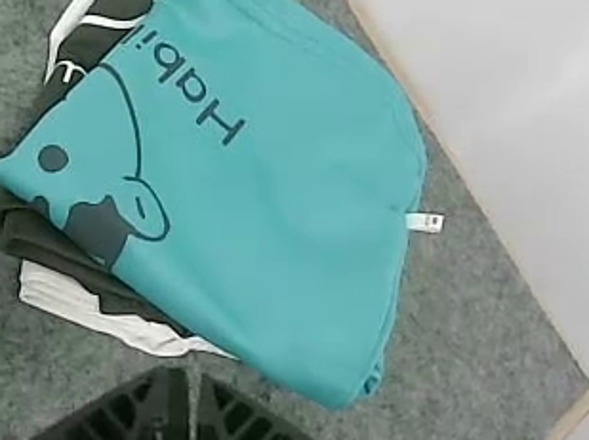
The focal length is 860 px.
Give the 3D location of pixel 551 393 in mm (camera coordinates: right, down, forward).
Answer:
(137, 93, 468)

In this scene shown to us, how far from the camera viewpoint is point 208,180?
0.313 metres

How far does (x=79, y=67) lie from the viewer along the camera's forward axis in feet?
1.076

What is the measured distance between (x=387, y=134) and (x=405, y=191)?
0.087 ft

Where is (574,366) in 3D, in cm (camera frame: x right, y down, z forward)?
(15.7, 8.3, 49.3)

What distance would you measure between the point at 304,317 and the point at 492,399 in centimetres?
17.1

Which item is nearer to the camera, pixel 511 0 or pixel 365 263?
pixel 365 263

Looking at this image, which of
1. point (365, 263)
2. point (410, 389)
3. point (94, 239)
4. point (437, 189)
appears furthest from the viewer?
point (437, 189)

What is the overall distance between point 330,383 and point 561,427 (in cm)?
21.2

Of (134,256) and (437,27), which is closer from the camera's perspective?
(134,256)

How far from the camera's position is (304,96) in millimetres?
351

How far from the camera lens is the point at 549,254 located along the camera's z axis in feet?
1.747

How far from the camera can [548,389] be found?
468 mm

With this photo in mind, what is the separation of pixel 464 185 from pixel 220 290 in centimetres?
24.5

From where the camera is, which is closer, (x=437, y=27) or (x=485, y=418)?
(x=485, y=418)

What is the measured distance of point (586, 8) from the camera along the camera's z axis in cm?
46.6

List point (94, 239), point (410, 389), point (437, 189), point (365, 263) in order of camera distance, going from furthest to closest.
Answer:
point (437, 189)
point (410, 389)
point (365, 263)
point (94, 239)

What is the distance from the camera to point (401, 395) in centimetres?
40.0

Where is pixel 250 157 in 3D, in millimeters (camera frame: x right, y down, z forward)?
(-17, -24, 326)

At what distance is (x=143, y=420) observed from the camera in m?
0.118

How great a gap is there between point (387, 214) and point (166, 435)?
0.762 feet

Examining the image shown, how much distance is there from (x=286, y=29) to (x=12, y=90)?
0.116 m

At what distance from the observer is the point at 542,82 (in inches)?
19.48
